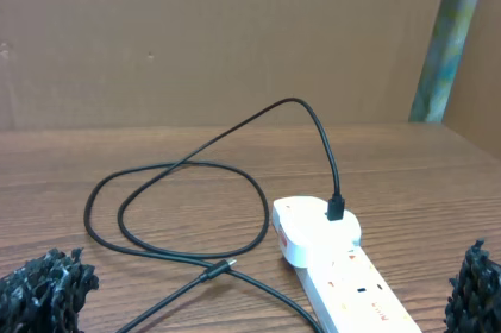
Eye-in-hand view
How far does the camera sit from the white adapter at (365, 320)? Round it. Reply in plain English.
The white adapter sits about 11 inches away.

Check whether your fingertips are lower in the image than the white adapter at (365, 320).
No.

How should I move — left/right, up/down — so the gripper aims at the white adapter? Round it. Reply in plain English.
Jog 3 inches right and 7 inches down.

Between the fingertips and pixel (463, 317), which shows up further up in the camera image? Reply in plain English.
The fingertips are further up in the camera image.

